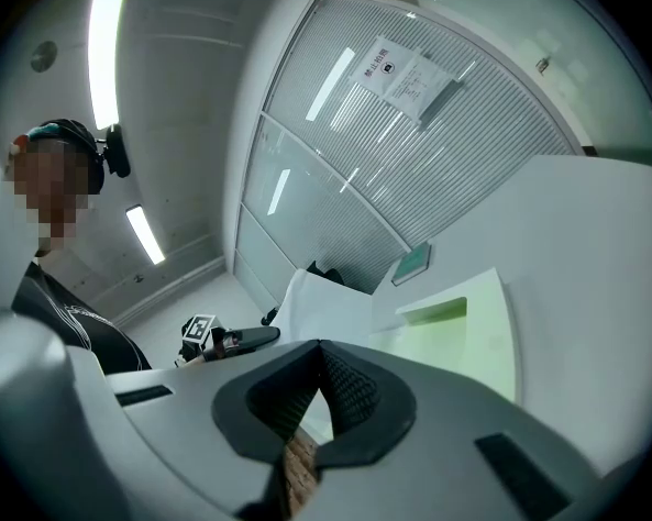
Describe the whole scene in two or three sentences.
This is a tilted, wide-angle indoor view with a grey and black gripper in the foreground. A person with a blurred face and dark clothing is on the left, under bright ceiling lights. Behind the gripper are a white surface with a pale green holder-like object and a large ribbed glass panel with printed paper on it.

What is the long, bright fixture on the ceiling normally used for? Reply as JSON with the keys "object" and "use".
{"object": "ceiling light", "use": "lighting up a room"}

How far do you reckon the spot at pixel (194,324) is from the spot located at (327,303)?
That's roughly 0.29 m.

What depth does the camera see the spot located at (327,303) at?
That's 0.35 m.

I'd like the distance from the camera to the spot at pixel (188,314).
I'd estimate 2.91 m.

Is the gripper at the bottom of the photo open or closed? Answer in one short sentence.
The gripper looks closed, with its dark tips meeting or nearly meeting.

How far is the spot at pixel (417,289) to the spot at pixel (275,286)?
About 2.22 m.

